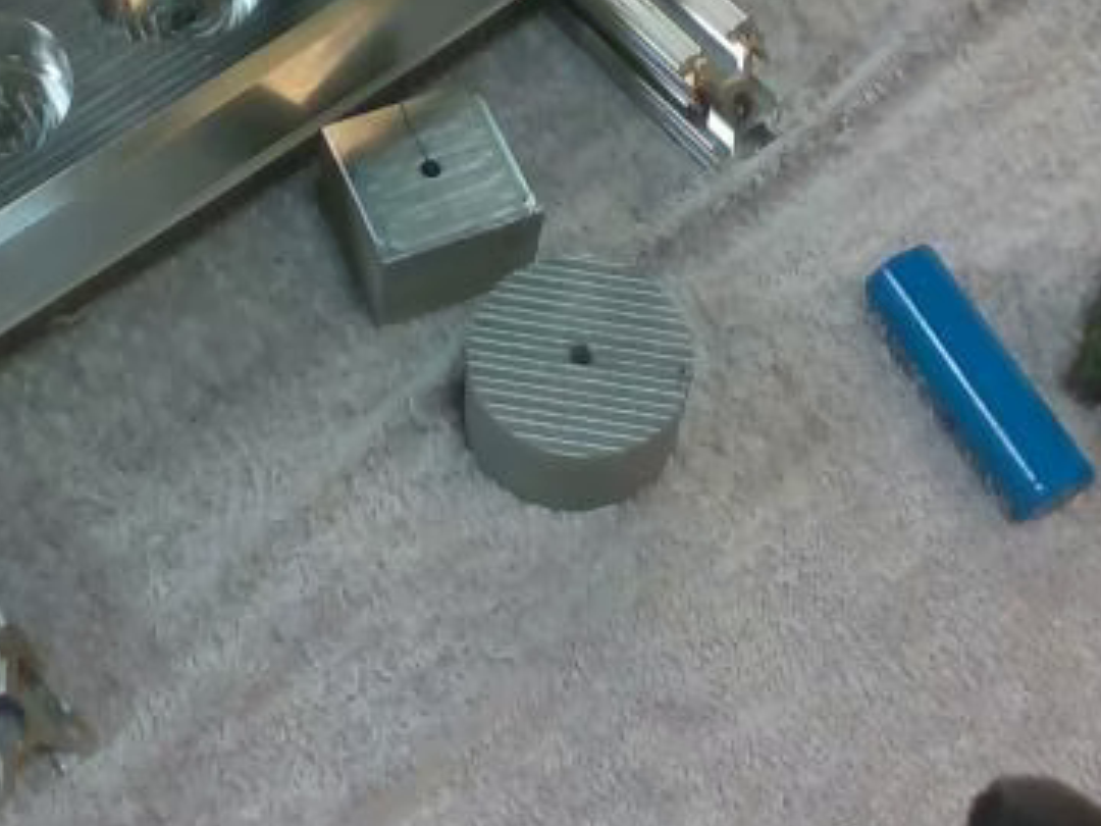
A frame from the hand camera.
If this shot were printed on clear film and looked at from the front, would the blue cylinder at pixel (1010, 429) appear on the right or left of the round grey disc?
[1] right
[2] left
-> [1]
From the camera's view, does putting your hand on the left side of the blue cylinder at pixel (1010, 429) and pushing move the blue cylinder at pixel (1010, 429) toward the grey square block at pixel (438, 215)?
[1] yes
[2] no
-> [2]
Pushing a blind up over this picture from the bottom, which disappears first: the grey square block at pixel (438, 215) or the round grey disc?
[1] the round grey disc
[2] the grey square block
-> [1]
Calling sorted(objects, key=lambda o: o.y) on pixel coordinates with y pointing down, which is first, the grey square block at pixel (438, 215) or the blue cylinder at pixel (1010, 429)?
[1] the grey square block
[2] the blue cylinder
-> [1]
